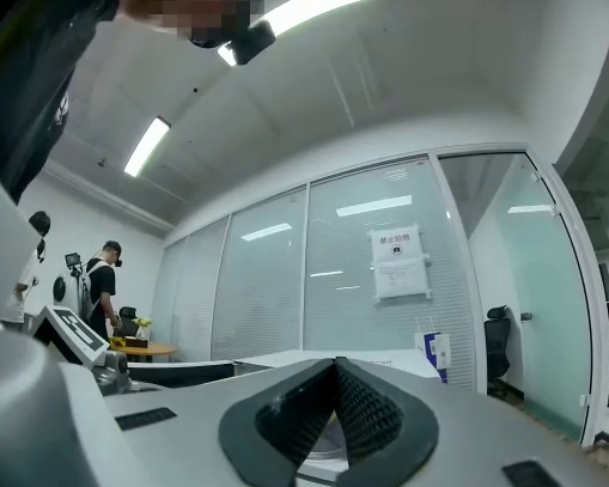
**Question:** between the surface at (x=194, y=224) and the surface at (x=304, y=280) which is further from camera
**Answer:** The surface at (x=194, y=224)

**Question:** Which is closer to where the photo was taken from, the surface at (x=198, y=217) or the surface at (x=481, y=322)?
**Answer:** The surface at (x=481, y=322)

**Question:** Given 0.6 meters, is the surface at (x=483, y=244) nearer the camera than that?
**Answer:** No

